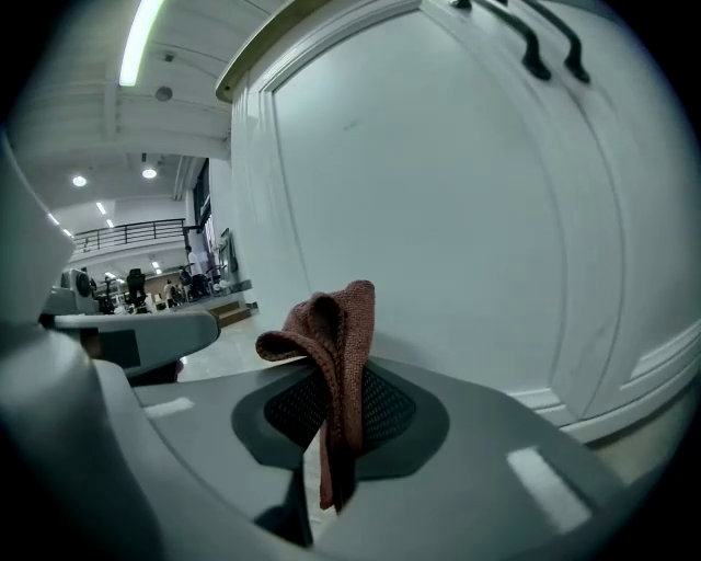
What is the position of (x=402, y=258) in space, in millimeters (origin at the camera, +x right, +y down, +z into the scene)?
(34, -11, 103)

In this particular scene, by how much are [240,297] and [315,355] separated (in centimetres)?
272.2

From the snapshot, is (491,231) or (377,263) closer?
(491,231)

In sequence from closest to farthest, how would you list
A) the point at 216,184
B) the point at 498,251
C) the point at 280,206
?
the point at 498,251 < the point at 280,206 < the point at 216,184

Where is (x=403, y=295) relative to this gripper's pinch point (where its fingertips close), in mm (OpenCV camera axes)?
(43, -40, 0)

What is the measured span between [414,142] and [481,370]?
15.7cm

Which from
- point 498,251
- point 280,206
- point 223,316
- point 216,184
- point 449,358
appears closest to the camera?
point 498,251

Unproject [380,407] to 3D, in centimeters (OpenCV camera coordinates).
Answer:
(1.6, 6.8, 7.1)

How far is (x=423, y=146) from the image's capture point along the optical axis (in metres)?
0.082

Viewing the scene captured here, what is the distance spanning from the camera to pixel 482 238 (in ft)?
0.253

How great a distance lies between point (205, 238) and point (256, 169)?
580.1 cm

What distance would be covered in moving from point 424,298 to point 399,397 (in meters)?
0.061

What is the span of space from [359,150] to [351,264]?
0.084 metres

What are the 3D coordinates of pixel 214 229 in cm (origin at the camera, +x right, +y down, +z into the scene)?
(-299.3, -101.6, 298.4)

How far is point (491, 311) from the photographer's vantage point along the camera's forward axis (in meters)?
0.080

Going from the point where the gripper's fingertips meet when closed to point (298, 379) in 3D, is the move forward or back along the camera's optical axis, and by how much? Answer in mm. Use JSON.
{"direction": "back", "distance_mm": 39}

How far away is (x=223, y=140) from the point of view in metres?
1.992

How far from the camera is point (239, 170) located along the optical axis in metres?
0.174

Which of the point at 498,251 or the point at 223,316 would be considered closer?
the point at 498,251

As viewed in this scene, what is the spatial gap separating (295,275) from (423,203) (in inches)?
4.81

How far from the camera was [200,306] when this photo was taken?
5.603 ft

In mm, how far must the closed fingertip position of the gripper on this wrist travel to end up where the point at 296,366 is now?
34

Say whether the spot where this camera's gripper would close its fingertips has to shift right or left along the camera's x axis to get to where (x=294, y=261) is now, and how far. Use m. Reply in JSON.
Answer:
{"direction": "left", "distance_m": 0.045}

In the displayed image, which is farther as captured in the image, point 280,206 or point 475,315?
point 280,206

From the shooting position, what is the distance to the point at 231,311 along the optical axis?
71.38 inches

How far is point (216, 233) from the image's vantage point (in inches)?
115.79

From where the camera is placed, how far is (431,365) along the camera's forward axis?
104mm
